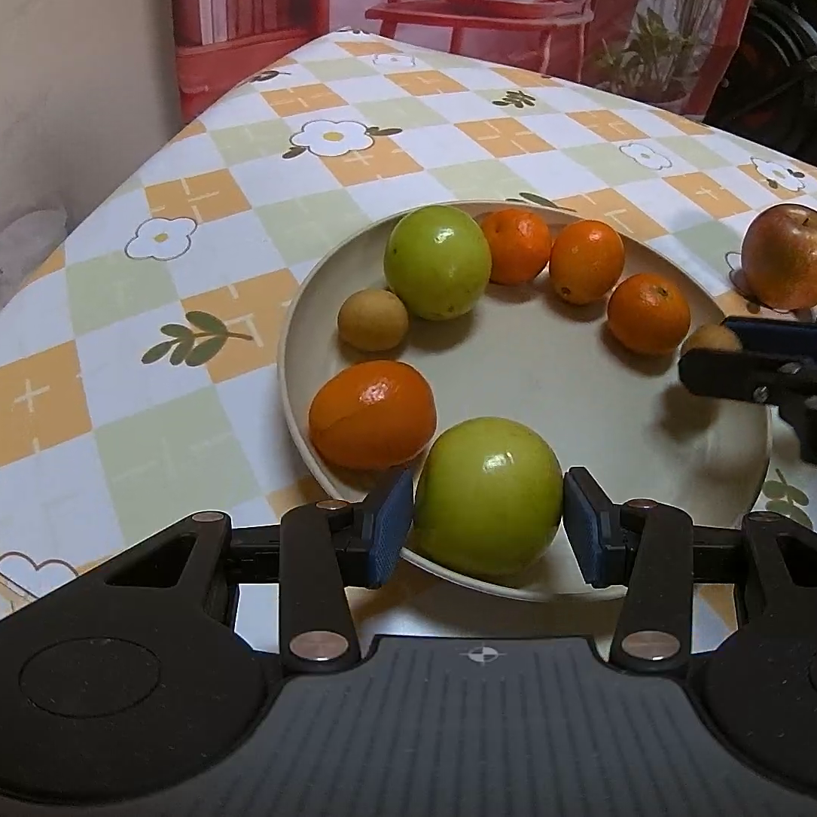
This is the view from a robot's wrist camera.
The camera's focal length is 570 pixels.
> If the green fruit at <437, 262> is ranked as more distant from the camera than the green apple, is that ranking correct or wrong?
correct
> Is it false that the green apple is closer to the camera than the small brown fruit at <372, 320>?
no
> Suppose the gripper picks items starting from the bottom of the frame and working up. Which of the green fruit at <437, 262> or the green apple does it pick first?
the green apple
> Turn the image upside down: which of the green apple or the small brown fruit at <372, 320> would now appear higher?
the green apple
